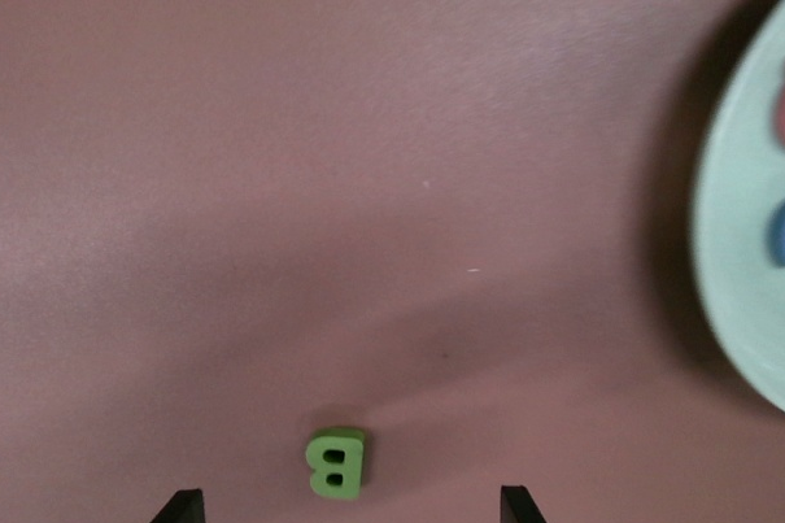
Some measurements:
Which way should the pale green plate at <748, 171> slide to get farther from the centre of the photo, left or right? right
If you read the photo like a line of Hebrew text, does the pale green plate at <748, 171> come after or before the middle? before
